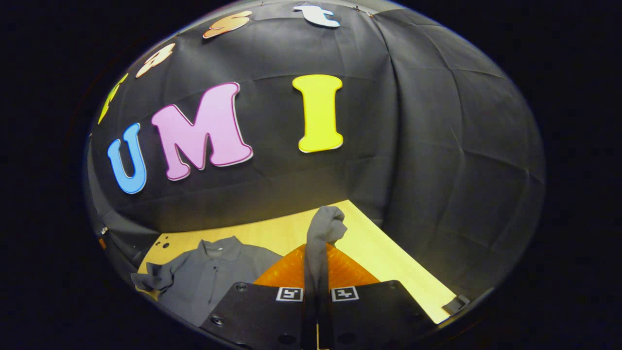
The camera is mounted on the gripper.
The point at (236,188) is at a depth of 52 centimetres.
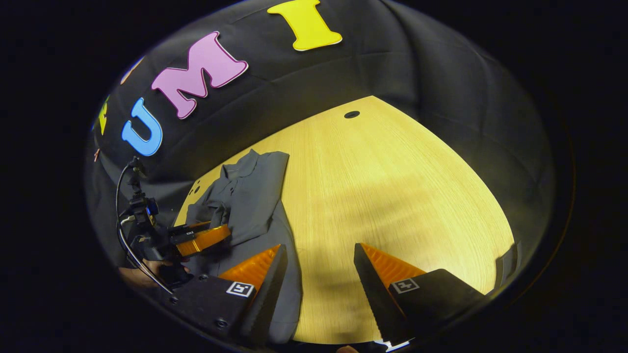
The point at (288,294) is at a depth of 18 centimetres.
